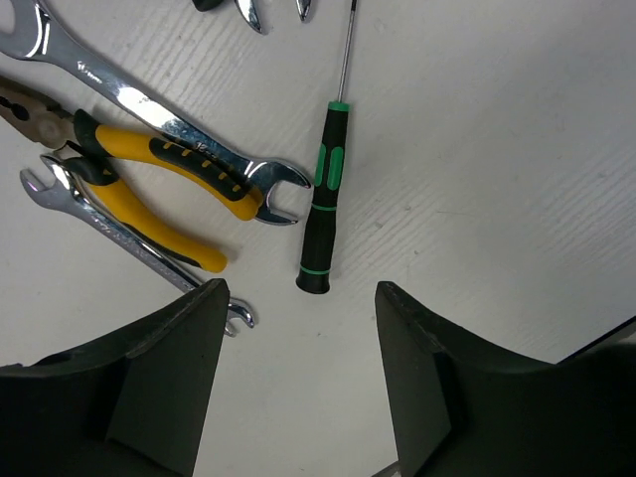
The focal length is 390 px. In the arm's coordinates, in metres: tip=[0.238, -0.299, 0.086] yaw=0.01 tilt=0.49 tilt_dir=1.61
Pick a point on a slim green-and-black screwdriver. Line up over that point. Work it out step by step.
Slim green-and-black screwdriver: pixel (312, 280)
Where the gripper would land: (305, 238)
Gap right in the image ≈ 0.003 m
Gap up in the image ≈ -0.024 m
Image right, in the arm's axes = (cos(yaw), sin(yaw)) = (cos(0.01), sin(0.01)) = (1.000, 0.010)
Image up, in the arm's axes = (-sin(yaw), cos(yaw)) = (-0.010, 1.000)
Move = gap right * image right + gap up * image up = 0.003 * (1.000, 0.010) + (-0.024) * (-0.010, 1.000) = (0.003, -0.024) m
Target = tip + move = (0.238, -0.299) + (0.003, -0.024) = (0.241, -0.323) m
Length of the move = sqrt(0.003^2 + (-0.024)^2) = 0.024 m
Lined up already (within 0.02 m)? 0.024 >= 0.02, so no
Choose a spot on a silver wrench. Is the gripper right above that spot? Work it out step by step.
Silver wrench: pixel (38, 39)
Where the gripper would land: (305, 238)
Gap right in the image ≈ -0.121 m
Gap up in the image ≈ 0.092 m
Image right, in the arm's axes = (cos(yaw), sin(yaw)) = (cos(0.01), sin(0.01)) = (1.000, 0.010)
Image up, in the arm's axes = (-sin(yaw), cos(yaw)) = (-0.010, 1.000)
Move = gap right * image right + gap up * image up = -0.121 * (1.000, 0.010) + 0.092 * (-0.010, 1.000) = (-0.122, 0.091) m
Target = tip + move = (0.238, -0.299) + (-0.122, 0.091) = (0.116, -0.208) m
Length of the move = sqrt((-0.122)^2 + 0.091^2) = 0.152 m
Lined up (within 0.02 m)? 0.152 >= 0.02, so no
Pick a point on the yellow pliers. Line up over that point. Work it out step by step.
Yellow pliers: pixel (30, 109)
Where the gripper would land: (305, 238)
Gap right in the image ≈ -0.130 m
Gap up in the image ≈ 0.062 m
Image right, in the arm's axes = (cos(yaw), sin(yaw)) = (cos(0.01), sin(0.01)) = (1.000, 0.010)
Image up, in the arm's axes = (-sin(yaw), cos(yaw)) = (-0.010, 1.000)
Move = gap right * image right + gap up * image up = -0.130 * (1.000, 0.010) + 0.062 * (-0.010, 1.000) = (-0.131, 0.061) m
Target = tip + move = (0.238, -0.299) + (-0.131, 0.061) = (0.107, -0.238) m
Length of the move = sqrt((-0.131)^2 + 0.061^2) = 0.145 m
Lined up already (within 0.02 m)? 0.145 >= 0.02, so no
